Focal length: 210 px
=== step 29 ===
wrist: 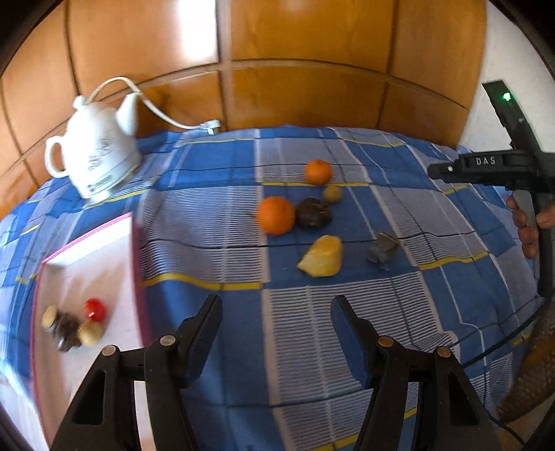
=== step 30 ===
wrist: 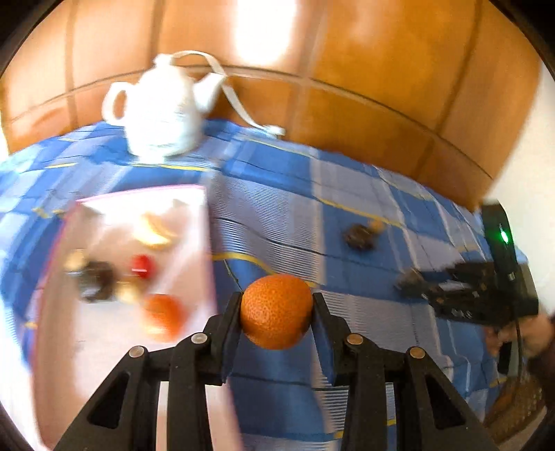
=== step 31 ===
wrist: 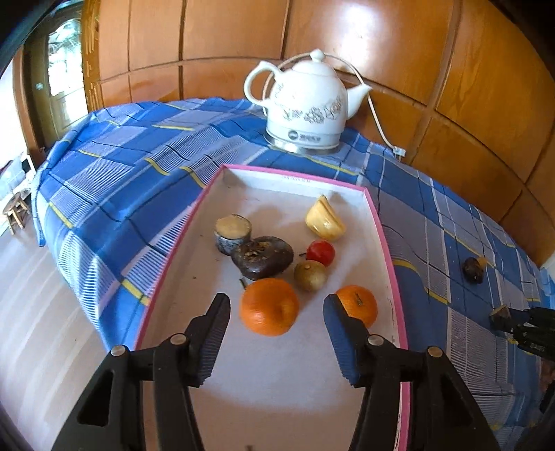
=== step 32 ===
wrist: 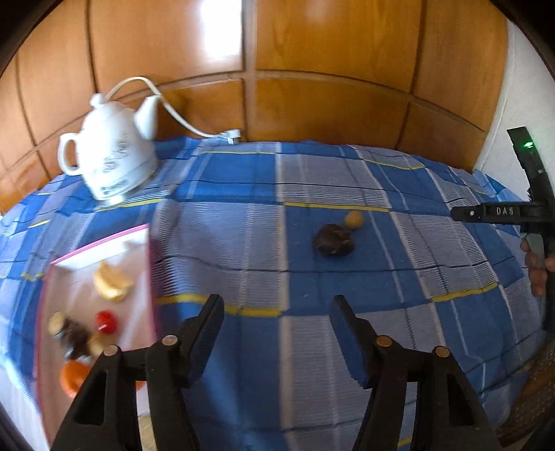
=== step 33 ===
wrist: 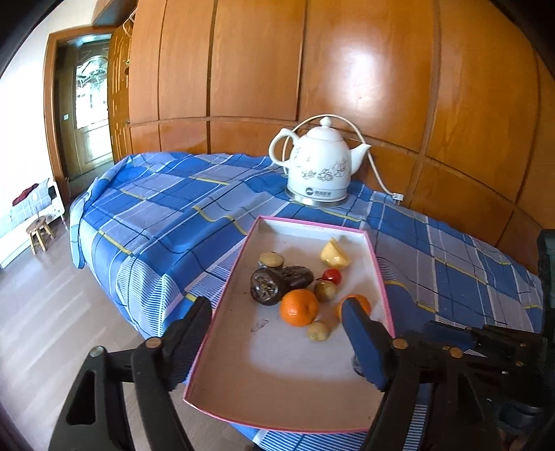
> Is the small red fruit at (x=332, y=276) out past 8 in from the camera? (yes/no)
Yes
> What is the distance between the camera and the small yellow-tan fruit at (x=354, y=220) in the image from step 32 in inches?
10
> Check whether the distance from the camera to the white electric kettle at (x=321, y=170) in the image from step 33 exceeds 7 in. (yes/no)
Yes
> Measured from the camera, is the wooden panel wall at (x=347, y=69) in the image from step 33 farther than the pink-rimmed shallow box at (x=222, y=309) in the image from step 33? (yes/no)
Yes
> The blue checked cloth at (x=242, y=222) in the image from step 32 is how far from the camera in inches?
11
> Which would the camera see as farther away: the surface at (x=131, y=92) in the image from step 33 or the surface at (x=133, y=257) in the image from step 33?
surface at (x=131, y=92) in the image from step 33
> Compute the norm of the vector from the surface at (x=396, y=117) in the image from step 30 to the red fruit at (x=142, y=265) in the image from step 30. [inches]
23
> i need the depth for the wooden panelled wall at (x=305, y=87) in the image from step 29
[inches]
15
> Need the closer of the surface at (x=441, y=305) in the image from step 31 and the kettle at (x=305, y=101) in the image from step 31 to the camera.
surface at (x=441, y=305) in the image from step 31
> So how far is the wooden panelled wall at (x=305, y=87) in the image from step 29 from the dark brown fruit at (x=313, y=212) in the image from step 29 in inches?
14
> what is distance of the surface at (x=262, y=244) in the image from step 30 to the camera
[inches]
9
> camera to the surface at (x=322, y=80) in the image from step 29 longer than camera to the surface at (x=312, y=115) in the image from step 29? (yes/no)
No
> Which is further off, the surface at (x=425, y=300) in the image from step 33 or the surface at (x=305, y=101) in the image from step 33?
surface at (x=305, y=101) in the image from step 33
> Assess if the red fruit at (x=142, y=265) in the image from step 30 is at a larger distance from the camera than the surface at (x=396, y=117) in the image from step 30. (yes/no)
No
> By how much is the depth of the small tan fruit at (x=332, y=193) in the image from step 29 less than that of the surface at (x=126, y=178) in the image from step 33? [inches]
13
